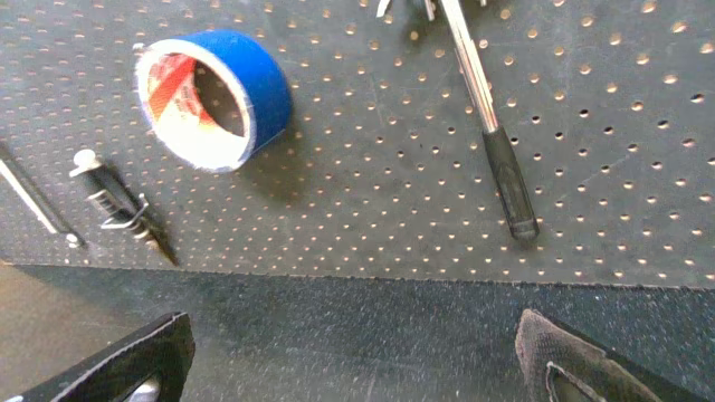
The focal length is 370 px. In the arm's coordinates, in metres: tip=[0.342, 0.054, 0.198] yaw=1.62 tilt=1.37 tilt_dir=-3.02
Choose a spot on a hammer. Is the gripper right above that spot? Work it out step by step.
Hammer: at (489, 123)
Spot straight below the gripper: below the picture
Gap right in the picture ≈ 0.070 m
Gap up in the picture ≈ 0.152 m
Picture right, in the arm's axes = (cos(yaw), sin(yaw)) = (cos(1.62), sin(1.62)) = (-0.049, 0.999)
Picture up, in the arm's axes = (-sin(yaw), cos(yaw)) = (-0.999, -0.049)
Move = gap right × picture right + gap up × picture up = 0.070 × (-0.049, 0.999) + 0.152 × (-0.999, -0.049) = (-0.155, 0.062) m
Target = tip + move = (0.342, 0.054) + (-0.155, 0.062) = (0.187, 0.116) m
Length of the move = √((-0.155)² + 0.062²) = 0.167 m
Lined up (within 0.02 m)? 0.167 ≥ 0.02, so no
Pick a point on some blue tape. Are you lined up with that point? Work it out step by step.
Blue tape: at (251, 91)
Spot straight below the gripper: below the picture
Gap right in the picture ≈ -0.068 m
Gap up in the picture ≈ 0.166 m
Picture right, in the arm's axes = (cos(yaw), sin(yaw)) = (cos(1.62), sin(1.62)) = (-0.049, 0.999)
Picture up, in the arm's axes = (-sin(yaw), cos(yaw)) = (-0.999, -0.049)
Move = gap right × picture right + gap up × picture up = -0.068 × (-0.049, 0.999) + 0.166 × (-0.999, -0.049) = (-0.163, -0.076) m
Target = tip + move = (0.342, 0.054) + (-0.163, -0.076) = (0.179, -0.022) m
Length of the move = √((-0.163)² + (-0.076)²) = 0.180 m
Lined up (within 0.02 m)? 0.180 ≥ 0.02, so no
